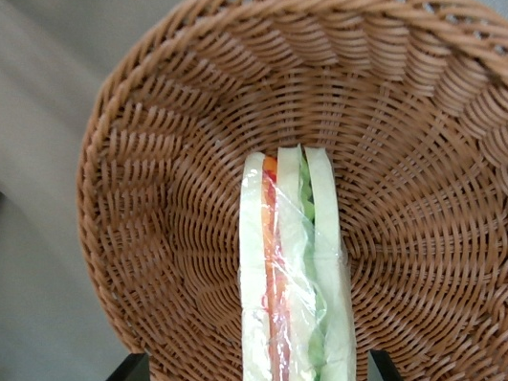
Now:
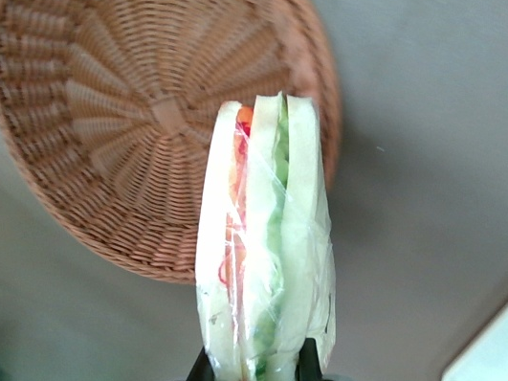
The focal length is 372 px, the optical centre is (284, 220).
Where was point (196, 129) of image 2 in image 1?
hidden
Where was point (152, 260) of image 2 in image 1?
out of view
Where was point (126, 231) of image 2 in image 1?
[200, 358]
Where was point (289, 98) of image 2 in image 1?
moved
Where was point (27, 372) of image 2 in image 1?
out of view
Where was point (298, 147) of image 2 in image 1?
moved
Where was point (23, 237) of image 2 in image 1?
[51, 296]
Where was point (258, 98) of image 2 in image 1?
moved
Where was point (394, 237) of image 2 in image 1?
out of view
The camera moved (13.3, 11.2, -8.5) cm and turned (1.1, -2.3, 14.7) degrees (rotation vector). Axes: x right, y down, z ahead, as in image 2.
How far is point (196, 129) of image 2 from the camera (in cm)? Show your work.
Match in image 1: hidden, so can't triangulate
Depth by eye ≈ 33.5 cm
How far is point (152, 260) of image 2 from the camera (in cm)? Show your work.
Match in image 1: out of view, so can't triangulate
Depth by eye ≈ 35.4 cm
